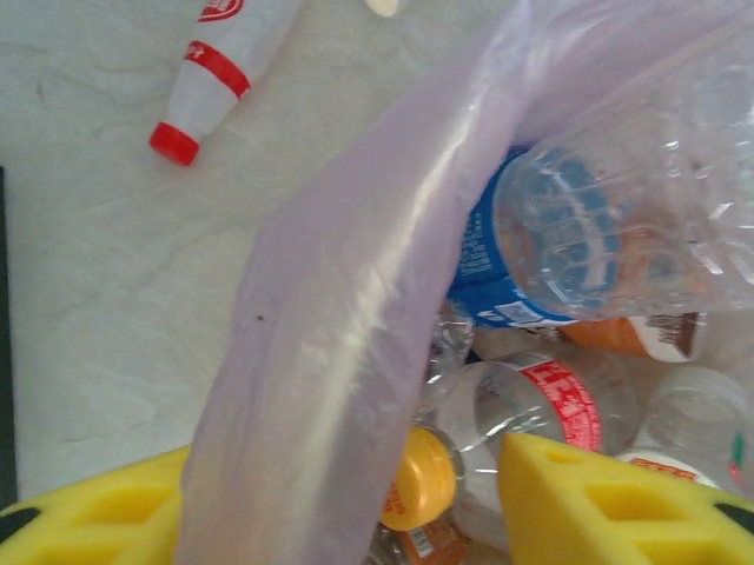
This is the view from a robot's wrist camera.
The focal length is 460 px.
[request] Tap the red-capped bottle located at [217, 59] on its right side, camera view. Does the red-capped bottle located at [217, 59] end up farther or closer, relative to the orange-capped bottle located at [417, 477]?
A) farther
B) closer
[reply] A) farther
[request] When passing the red-capped bottle located at [217, 59] over to the red-white-label bottle located at [554, 394], does the object travel rightward in the photo?
A) no
B) yes
[reply] B) yes
[request] Between the blue-label bottle located at [554, 237] and the orange-capped bottle located at [417, 477], which has the larger pixel column number, counting from the image's left edge: the orange-capped bottle located at [417, 477] or the blue-label bottle located at [554, 237]?
A) the orange-capped bottle
B) the blue-label bottle
[reply] B) the blue-label bottle
[request] If this photo were rotated 360 degrees, which side would the red-white-label bottle located at [554, 394] be on, right or left?
A) right
B) left
[reply] A) right
